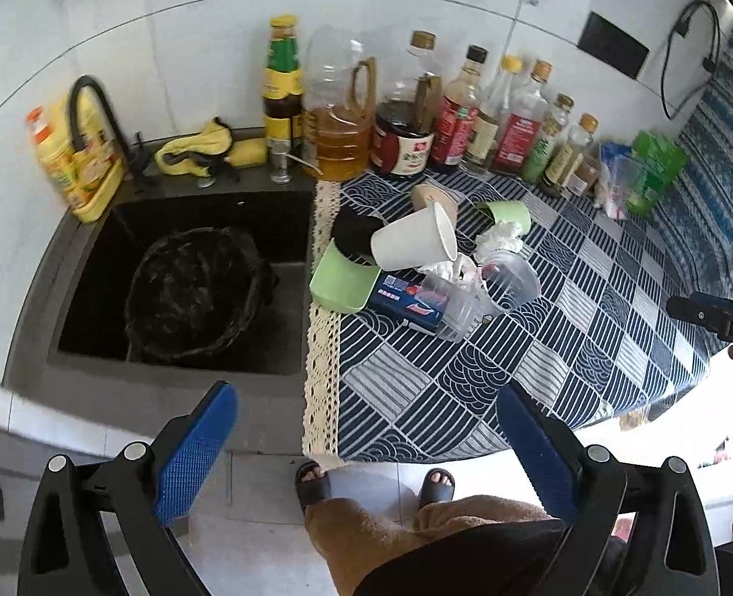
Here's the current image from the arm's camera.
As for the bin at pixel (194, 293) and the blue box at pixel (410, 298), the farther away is the bin.
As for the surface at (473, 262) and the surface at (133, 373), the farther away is the surface at (473, 262).
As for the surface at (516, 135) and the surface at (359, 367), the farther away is the surface at (516, 135).
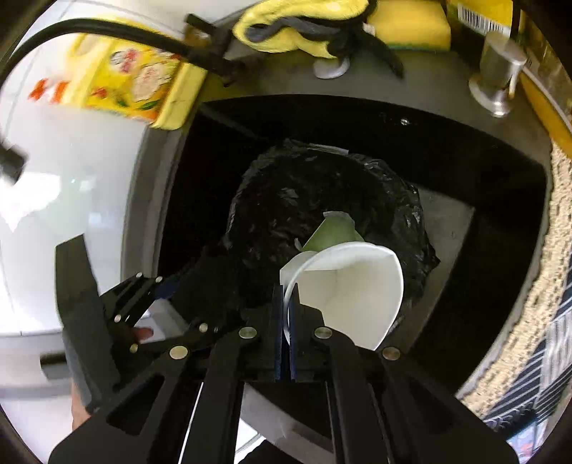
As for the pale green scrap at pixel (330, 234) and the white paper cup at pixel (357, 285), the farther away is the pale green scrap.
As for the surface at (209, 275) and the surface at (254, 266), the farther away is the surface at (254, 266).
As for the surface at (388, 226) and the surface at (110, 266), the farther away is the surface at (110, 266).
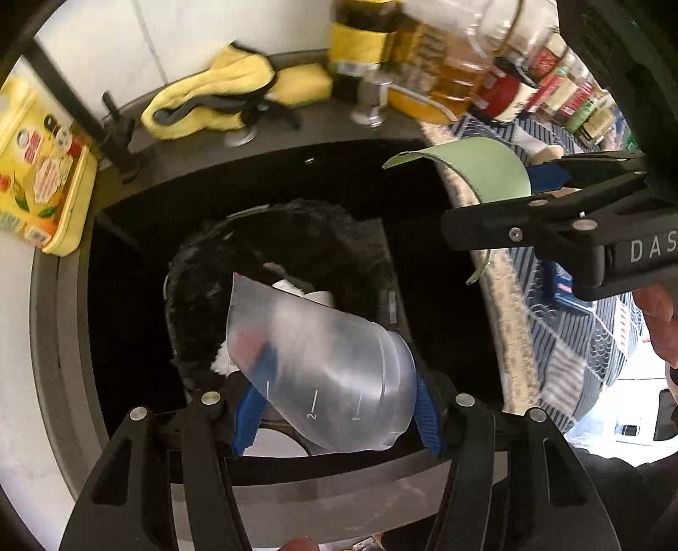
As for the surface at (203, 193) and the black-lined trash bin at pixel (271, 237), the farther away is the black-lined trash bin at pixel (271, 237).
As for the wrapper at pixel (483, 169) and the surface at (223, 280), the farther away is the surface at (223, 280).
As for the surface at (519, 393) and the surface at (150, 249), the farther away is the surface at (150, 249).
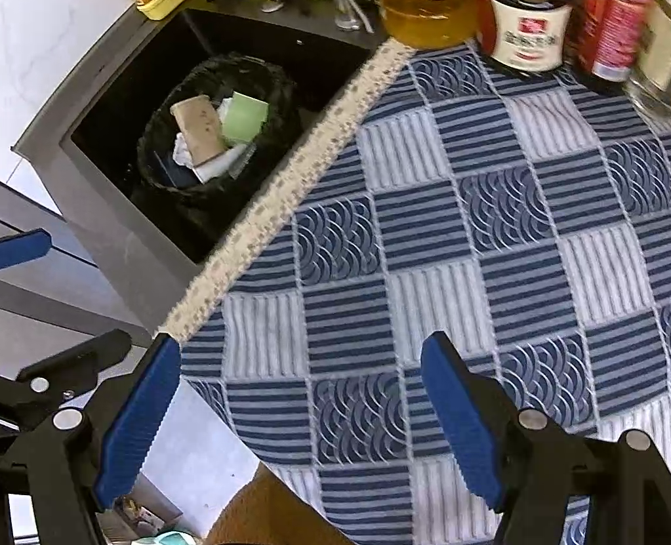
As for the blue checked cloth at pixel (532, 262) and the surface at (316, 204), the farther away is the surface at (316, 204).
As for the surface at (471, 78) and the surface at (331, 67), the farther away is the surface at (331, 67).
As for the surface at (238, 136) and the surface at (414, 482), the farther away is the surface at (238, 136).
